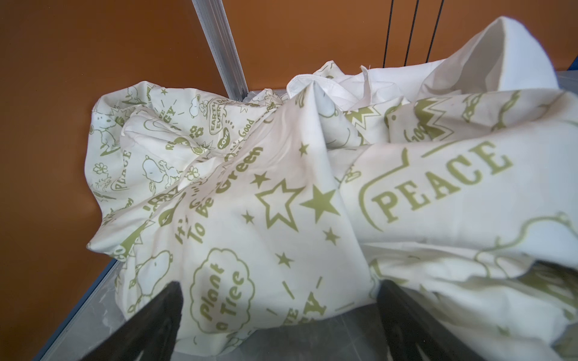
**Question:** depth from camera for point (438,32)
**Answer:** approx. 351 mm

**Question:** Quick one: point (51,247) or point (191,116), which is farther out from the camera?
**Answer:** point (191,116)

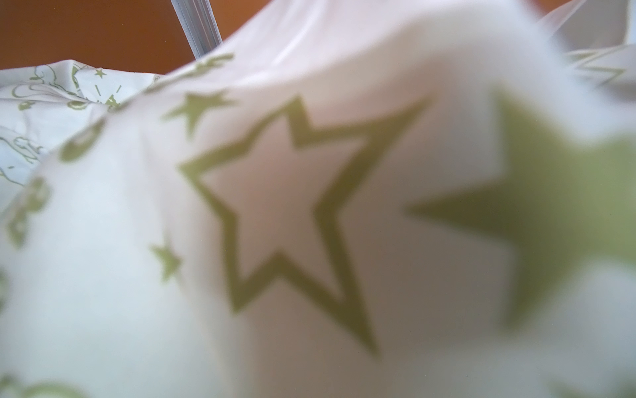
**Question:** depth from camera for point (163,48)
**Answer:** approx. 329 mm

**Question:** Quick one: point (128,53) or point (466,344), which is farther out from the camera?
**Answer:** point (128,53)

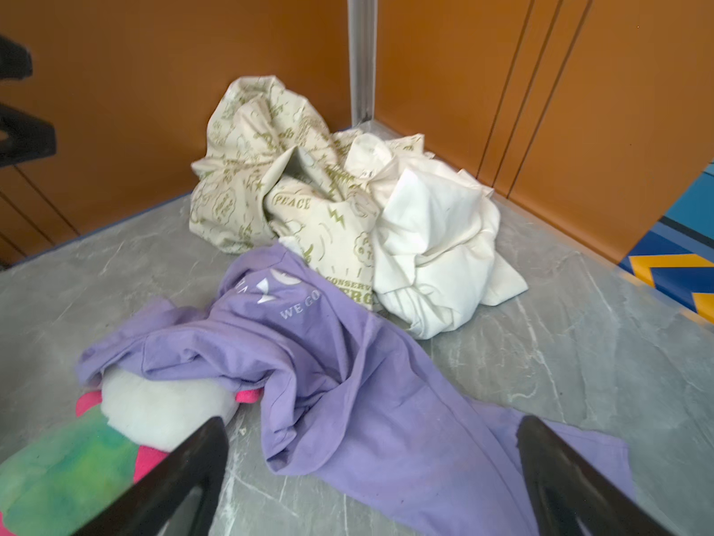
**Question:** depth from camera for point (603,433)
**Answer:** approx. 302 mm

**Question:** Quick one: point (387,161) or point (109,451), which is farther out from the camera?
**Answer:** point (387,161)

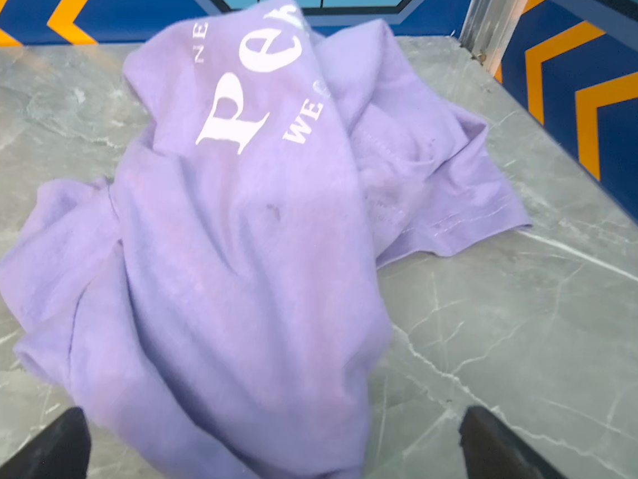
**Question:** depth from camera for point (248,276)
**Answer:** approx. 143 mm

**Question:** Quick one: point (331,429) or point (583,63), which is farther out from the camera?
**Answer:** point (583,63)

